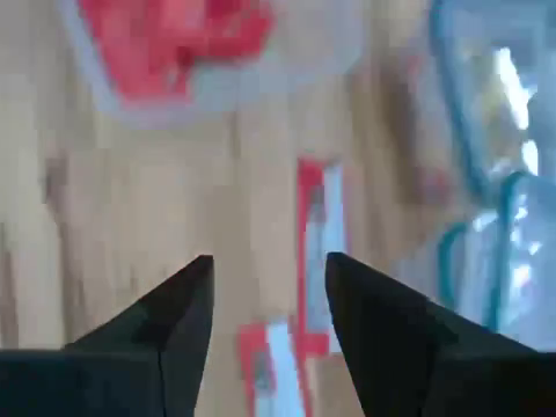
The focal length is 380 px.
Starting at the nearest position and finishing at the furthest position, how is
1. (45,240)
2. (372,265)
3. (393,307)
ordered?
(393,307)
(45,240)
(372,265)

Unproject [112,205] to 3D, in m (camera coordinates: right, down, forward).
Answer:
(-0.097, -0.002, 0.213)

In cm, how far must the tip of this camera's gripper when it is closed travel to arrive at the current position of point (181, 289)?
3.8

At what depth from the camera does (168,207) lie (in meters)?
0.227

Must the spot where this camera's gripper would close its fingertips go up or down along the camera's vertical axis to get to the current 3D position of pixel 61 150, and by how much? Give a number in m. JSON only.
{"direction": "up", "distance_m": 0.053}

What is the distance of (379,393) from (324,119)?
0.231 meters

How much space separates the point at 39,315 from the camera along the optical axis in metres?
0.189

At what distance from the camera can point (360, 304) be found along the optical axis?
0.087m

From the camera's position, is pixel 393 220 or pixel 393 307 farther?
pixel 393 220

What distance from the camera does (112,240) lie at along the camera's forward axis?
0.692ft

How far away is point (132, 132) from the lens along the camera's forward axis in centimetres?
22.2

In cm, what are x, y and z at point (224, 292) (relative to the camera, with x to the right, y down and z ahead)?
(-3.5, 5.4, 23.8)

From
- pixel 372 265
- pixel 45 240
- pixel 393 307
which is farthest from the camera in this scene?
pixel 372 265

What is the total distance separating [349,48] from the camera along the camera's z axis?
0.302m

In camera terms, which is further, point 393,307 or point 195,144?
point 195,144

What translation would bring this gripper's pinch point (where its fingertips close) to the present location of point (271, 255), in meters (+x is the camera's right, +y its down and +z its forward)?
(-0.005, 0.013, 0.146)

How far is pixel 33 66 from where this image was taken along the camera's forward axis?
20.2cm

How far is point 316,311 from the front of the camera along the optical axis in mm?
265

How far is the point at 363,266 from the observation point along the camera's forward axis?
0.320 feet

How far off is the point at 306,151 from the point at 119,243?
0.471ft

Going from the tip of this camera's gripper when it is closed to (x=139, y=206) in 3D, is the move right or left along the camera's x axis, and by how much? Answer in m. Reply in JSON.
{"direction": "left", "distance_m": 0.083}

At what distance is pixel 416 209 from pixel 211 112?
7.17 inches

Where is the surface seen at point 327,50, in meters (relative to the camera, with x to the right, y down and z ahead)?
(0.037, -0.121, 0.292)

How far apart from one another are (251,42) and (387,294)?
0.223m

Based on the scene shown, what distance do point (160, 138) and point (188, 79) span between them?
4.5cm

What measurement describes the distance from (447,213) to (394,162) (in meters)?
0.068
